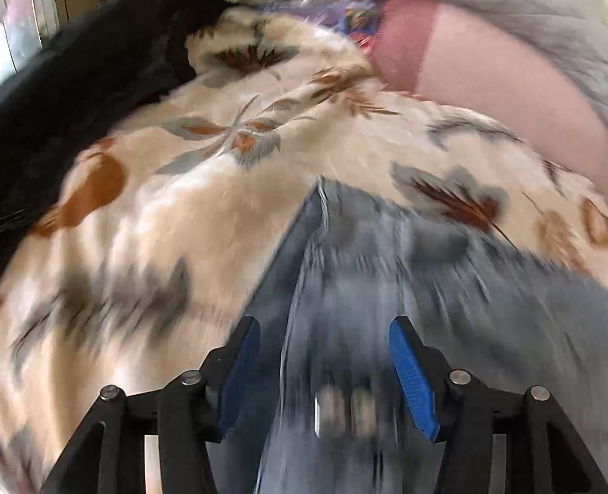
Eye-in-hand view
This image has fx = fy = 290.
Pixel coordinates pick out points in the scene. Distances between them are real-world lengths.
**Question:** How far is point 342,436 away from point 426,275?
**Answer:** Roughly 12.0 cm.

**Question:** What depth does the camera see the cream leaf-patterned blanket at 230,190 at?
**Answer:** 19.8 cm.

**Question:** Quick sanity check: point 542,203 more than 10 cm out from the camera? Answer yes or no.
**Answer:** Yes

